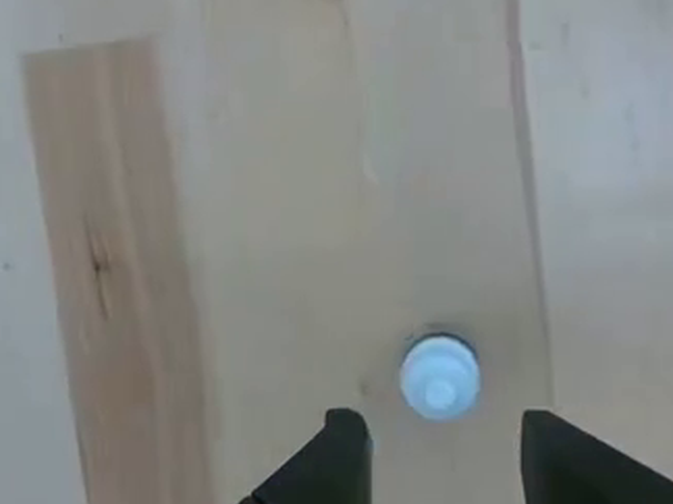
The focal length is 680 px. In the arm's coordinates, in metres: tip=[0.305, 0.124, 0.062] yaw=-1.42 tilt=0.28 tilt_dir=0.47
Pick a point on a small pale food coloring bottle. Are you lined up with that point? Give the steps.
Small pale food coloring bottle: pixel (441, 380)
Spot straight below the gripper: (445, 388)
Offset right in the picture: about -0.002 m
Offset up in the picture: about 0.002 m
Picture right, in the arm's axes = (cos(yaw), sin(yaw)) = (cos(-1.42), sin(-1.42)) = (0.150, -0.989)
Picture up, in the arm's axes = (-sin(yaw), cos(yaw)) = (0.989, 0.150)
Move = offset right * picture right + offset up * picture up = -0.002 * (0.150, -0.989) + 0.002 * (0.989, 0.150) = (0.002, 0.002) m
New position = tip + move = (0.305, 0.124) + (0.002, 0.002) = (0.307, 0.126) m
Distance to move = sqrt(0.002^2 + 0.002^2) = 0.003 m
Lined up (within 0.02 m)? 0.003 < 0.02, so yes
